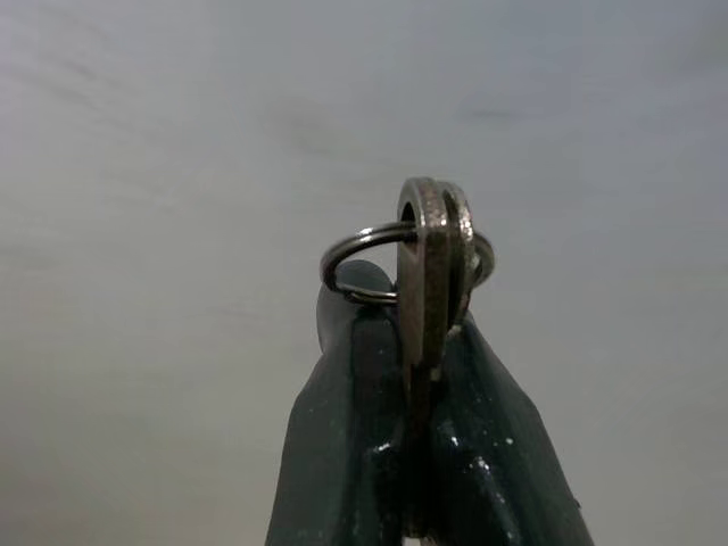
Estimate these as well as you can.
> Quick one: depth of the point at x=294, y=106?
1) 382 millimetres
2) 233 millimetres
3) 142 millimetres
1) 382 millimetres
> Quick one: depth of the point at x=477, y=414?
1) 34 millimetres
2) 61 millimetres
2) 61 millimetres
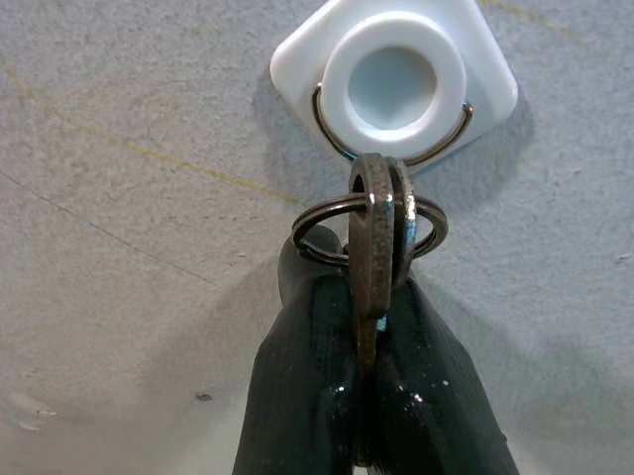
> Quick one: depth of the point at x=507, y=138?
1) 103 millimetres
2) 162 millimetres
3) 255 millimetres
1) 103 millimetres
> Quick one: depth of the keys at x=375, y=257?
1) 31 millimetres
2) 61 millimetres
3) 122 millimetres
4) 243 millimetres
2) 61 millimetres
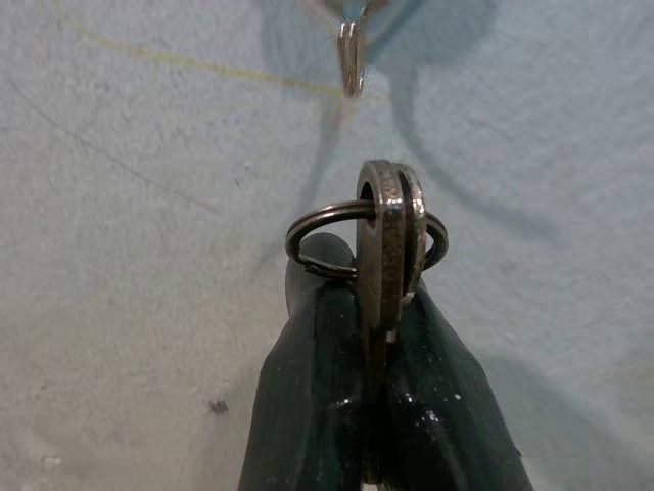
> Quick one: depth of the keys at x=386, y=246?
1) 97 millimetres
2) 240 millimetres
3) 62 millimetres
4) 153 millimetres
3) 62 millimetres
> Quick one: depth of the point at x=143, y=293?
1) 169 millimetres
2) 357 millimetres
1) 169 millimetres
